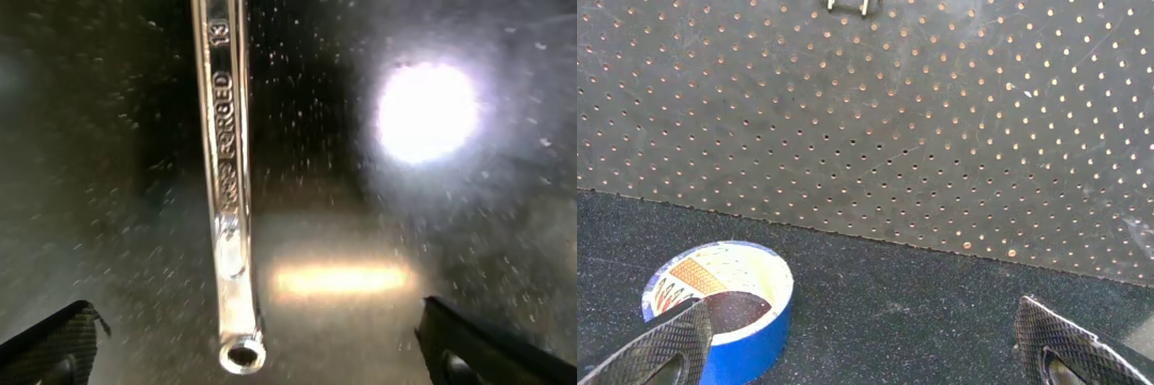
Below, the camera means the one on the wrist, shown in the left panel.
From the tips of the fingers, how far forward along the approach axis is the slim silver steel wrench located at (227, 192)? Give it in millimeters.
23 millimeters
